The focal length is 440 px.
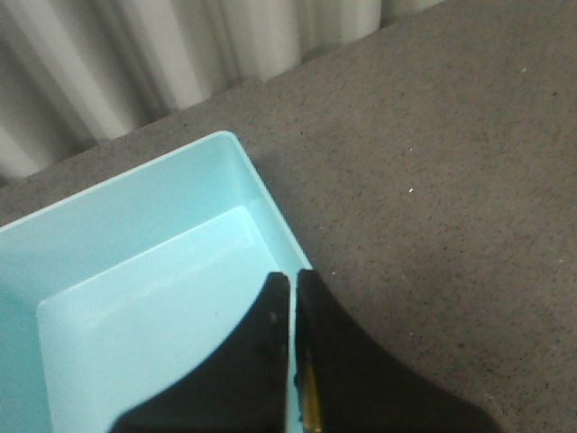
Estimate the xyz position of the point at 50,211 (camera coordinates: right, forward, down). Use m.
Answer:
(-0.186, 0.350, 0.010)

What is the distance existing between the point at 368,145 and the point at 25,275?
354 mm

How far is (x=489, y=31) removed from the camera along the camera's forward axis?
1.897 feet

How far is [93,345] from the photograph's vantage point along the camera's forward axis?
1.271 feet

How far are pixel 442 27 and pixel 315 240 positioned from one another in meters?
0.359

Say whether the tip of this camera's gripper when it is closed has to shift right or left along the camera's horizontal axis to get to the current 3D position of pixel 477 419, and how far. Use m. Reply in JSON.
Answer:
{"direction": "right", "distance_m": 0.022}

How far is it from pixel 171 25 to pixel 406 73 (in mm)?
281

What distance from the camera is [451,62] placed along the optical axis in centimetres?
55.3

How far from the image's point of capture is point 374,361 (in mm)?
70

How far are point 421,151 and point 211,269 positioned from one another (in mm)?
253

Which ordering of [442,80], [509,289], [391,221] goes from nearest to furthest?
[509,289] < [391,221] < [442,80]

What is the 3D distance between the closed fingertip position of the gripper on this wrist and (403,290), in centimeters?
29.7

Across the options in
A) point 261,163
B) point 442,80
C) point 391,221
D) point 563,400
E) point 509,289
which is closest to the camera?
point 563,400

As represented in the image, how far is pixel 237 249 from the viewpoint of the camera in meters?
0.428

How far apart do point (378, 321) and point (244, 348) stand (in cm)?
32.4

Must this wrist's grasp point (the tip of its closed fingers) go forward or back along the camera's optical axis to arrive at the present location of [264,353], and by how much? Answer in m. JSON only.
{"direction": "back", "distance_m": 0.043}

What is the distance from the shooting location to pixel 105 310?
0.404 metres

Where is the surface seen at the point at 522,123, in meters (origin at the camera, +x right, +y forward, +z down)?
(0.254, 0.488, -0.082)

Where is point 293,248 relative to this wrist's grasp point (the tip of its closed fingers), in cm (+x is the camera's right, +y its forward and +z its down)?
(0.3, 19.6, 0.2)

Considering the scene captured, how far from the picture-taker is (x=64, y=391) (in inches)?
14.47

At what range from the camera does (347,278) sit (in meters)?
0.403

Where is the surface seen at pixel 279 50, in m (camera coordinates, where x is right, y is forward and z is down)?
(-0.011, 0.552, -0.183)

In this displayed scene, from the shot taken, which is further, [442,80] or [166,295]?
[442,80]

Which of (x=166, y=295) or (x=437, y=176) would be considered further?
(x=437, y=176)

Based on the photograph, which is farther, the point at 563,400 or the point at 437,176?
the point at 437,176

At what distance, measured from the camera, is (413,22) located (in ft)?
1.984

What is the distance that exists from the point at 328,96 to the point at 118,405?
15.29 inches
